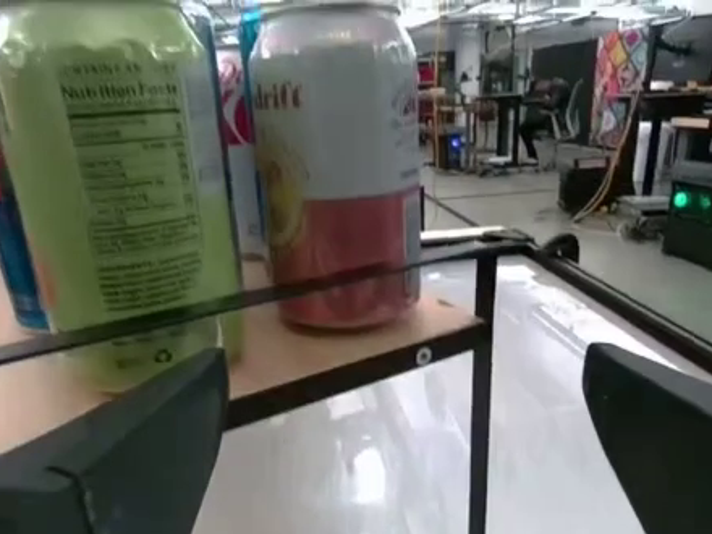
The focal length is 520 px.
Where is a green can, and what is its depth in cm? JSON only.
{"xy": [96, 65], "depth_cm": 13.9}
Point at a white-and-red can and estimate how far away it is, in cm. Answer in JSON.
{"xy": [334, 75], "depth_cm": 17.7}
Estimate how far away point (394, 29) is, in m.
0.186
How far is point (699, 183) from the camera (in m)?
3.378
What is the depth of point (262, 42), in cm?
18.6
